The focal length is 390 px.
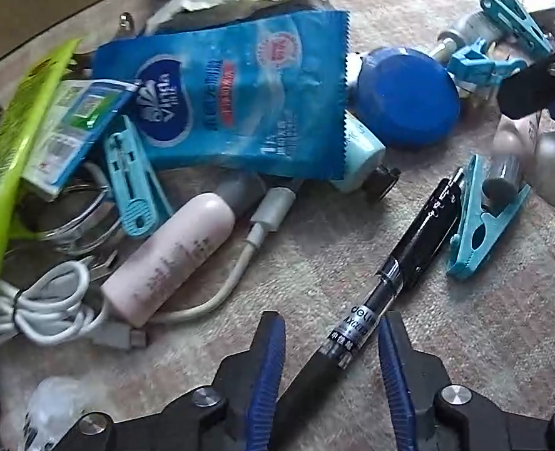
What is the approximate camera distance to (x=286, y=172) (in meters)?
0.138

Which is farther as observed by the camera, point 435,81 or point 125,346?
point 435,81

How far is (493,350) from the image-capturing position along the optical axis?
4.91 inches

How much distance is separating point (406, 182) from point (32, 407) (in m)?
0.169

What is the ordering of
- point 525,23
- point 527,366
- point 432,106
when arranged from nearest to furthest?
point 527,366
point 432,106
point 525,23

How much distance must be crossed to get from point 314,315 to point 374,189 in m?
0.052

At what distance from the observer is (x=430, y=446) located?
0.063m

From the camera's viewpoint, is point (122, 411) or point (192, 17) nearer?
point (122, 411)

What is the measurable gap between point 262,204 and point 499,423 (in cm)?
11.0

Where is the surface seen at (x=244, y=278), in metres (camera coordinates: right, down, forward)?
(-0.013, 0.020, 0.143)

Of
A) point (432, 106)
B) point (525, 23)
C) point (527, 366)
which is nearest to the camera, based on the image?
point (527, 366)

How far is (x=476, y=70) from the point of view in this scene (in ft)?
0.488

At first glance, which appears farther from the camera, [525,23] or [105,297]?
[525,23]

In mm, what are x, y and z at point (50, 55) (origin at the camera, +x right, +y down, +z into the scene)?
(-133, -93, 176)

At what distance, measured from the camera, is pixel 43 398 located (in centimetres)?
10.4

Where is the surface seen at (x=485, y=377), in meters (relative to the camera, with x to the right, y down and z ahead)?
(0.076, 0.058, 0.121)

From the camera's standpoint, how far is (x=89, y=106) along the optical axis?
0.469 ft

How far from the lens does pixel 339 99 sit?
12.9 centimetres

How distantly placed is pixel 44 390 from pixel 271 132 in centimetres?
12.3

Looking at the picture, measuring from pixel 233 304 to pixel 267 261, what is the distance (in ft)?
0.069

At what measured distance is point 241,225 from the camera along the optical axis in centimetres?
14.9

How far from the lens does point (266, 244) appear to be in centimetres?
14.8

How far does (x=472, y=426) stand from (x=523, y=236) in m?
0.111
